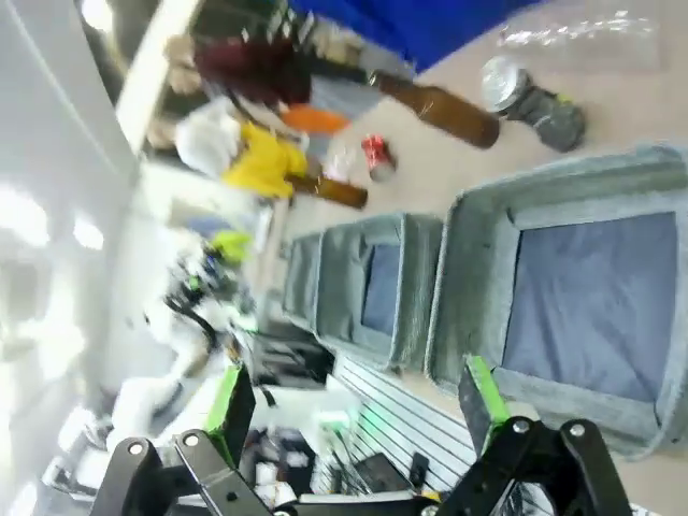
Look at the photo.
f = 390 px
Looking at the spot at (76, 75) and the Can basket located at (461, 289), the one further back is the spot at (76, 75).
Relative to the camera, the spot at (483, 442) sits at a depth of 11.0 centimeters.
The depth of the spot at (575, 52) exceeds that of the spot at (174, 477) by 27.5 centimeters.
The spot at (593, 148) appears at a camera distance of 34.4 centimeters.
